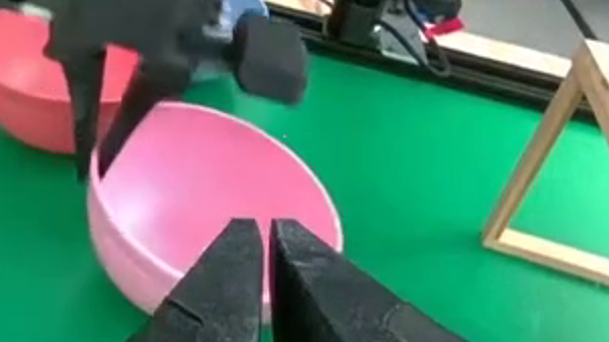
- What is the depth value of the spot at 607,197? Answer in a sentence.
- The spot at 607,197 sits about 63.9cm away.
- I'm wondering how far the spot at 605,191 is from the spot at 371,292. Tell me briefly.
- Estimated: 62.4cm.
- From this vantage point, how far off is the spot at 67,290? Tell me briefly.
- Looks like 37.7cm.
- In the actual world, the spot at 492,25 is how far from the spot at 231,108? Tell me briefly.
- Roughly 329.2cm.
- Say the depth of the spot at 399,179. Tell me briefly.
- Somewhere near 57.4cm.
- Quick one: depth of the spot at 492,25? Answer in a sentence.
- Its depth is about 363.6cm.
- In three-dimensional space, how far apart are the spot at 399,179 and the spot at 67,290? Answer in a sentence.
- My estimate is 30.0cm.
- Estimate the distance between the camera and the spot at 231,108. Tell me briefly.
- Maybe 59.9cm.
